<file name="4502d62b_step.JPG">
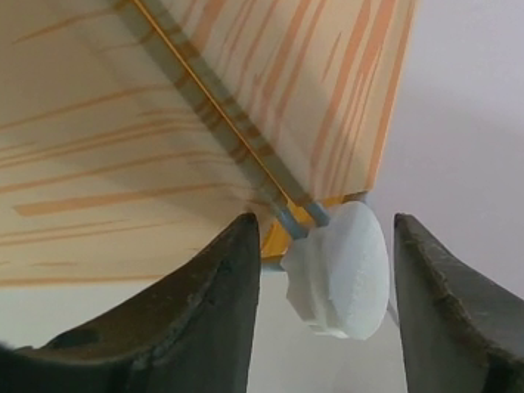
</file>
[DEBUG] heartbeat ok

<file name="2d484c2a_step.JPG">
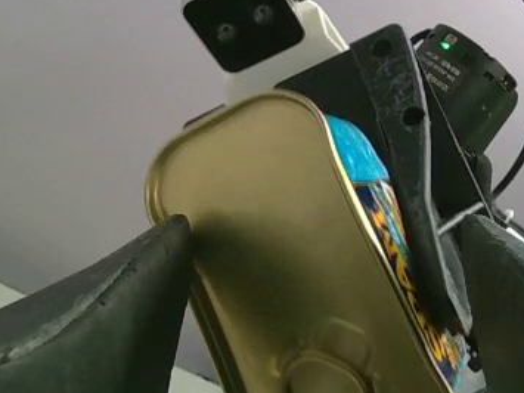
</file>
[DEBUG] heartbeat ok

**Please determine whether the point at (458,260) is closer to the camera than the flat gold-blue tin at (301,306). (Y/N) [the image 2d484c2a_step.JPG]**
N

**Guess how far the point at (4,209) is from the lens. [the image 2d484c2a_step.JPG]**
0.87 meters

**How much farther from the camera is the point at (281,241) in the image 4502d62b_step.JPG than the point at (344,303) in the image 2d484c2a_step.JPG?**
0.02 meters

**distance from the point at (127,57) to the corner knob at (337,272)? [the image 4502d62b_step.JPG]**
0.07 meters

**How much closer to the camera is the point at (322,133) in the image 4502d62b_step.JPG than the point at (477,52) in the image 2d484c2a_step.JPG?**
0.13 meters

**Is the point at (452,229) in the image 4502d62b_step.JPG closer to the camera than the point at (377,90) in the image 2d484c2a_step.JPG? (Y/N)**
N

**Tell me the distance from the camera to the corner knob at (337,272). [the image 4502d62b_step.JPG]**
0.14 meters

